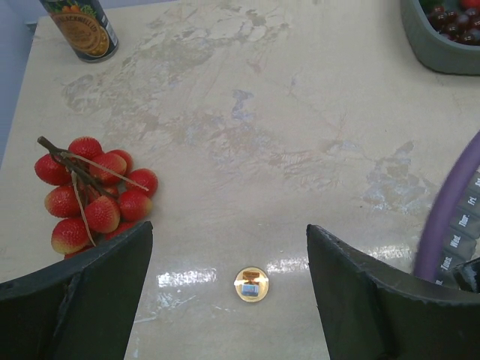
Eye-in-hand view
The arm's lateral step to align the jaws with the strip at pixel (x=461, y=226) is 253 mm right.
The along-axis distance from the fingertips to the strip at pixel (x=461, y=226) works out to 98 mm.
